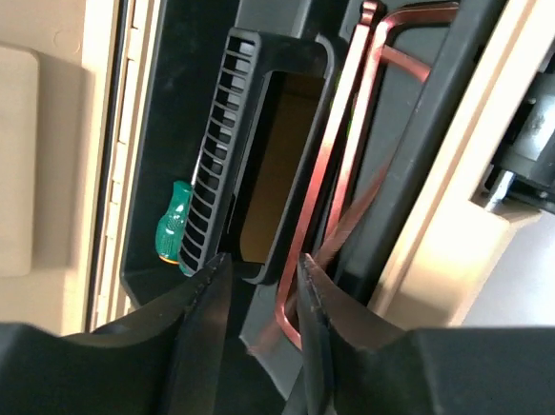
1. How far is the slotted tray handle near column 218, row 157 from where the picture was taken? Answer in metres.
approx. 0.185 metres
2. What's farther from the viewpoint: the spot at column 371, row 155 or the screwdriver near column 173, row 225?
the screwdriver near column 173, row 225
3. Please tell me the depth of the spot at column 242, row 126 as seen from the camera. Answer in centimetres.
approx. 17.2 centimetres
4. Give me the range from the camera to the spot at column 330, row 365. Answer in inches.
approx. 2.4 inches
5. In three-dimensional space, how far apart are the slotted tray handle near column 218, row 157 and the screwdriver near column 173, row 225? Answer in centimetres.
approx. 10.4 centimetres
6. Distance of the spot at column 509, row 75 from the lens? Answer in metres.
approx. 0.093 metres
